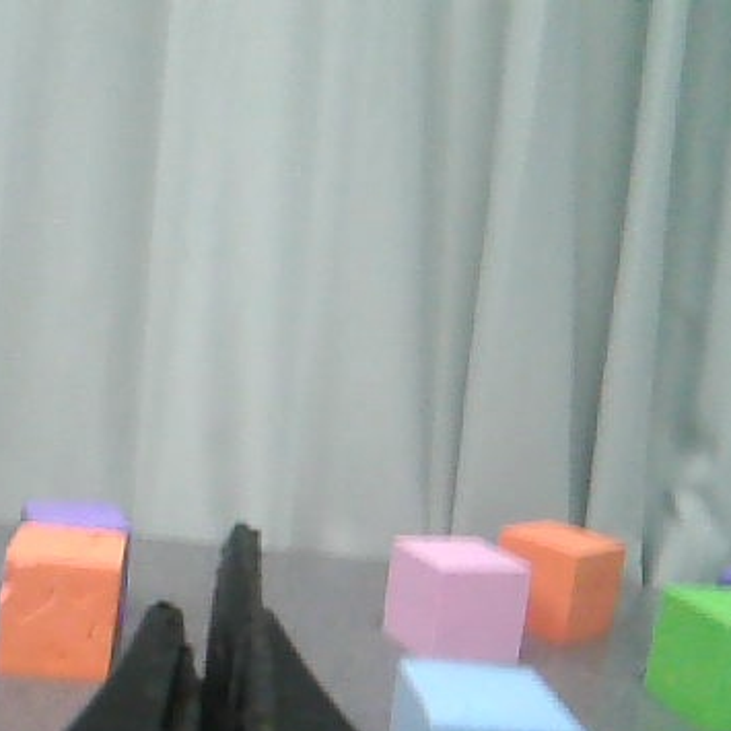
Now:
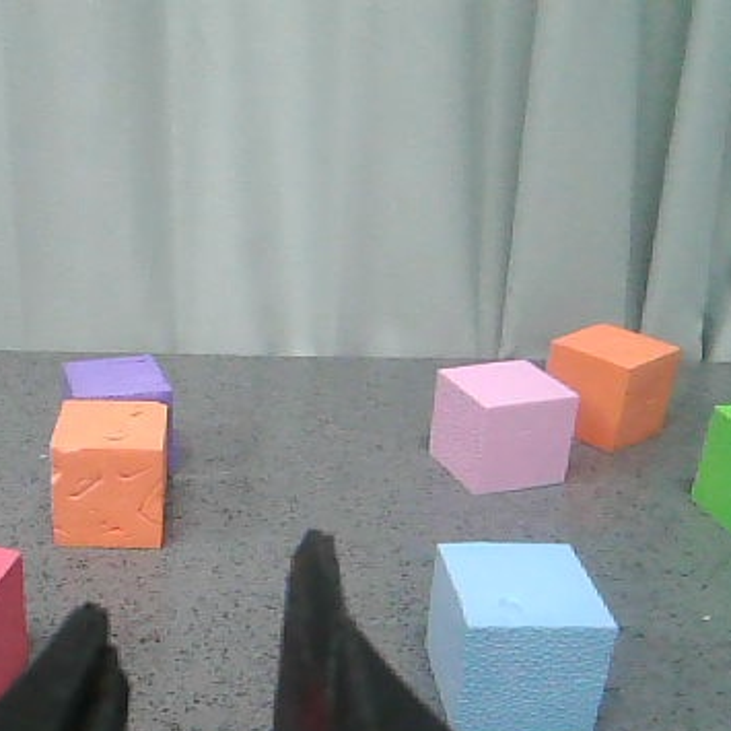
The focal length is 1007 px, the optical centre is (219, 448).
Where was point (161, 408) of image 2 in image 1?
[120, 537]
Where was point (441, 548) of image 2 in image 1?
[404, 665]
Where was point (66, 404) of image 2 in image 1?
[25, 525]
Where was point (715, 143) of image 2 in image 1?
[646, 374]
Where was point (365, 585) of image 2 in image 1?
hidden
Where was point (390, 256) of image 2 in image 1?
[346, 454]
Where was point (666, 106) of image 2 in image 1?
[599, 339]
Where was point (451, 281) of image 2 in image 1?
[404, 483]
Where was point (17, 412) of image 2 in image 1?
out of view
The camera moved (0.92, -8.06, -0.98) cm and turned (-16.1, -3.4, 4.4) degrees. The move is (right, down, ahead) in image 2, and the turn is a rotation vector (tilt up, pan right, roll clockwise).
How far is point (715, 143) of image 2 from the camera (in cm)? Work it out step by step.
Same point in image 1: (646, 374)
Lens distortion: small
Without the rotation = (646, 374) rotated by (16.1, 3.4, -4.4) degrees = (732, 29)
Shift in y = 29 − 143 = -114 px
Pixels from centre = 29 − 448 = -419 px
Depth = (focal length × move down − pixels from centre × move ahead) ÷ shift = (1007 × (-8.06) − (-419) × (-0.98)) ÷ (-114) = (-8116.42 − 410.62) ÷ (-114) = -8527.04 ÷ (-114) = 74.8 cm
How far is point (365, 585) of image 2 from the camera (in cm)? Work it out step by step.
Same point in image 1: hidden, so can't triangulate
Depth by eye ≈ 52.9 cm
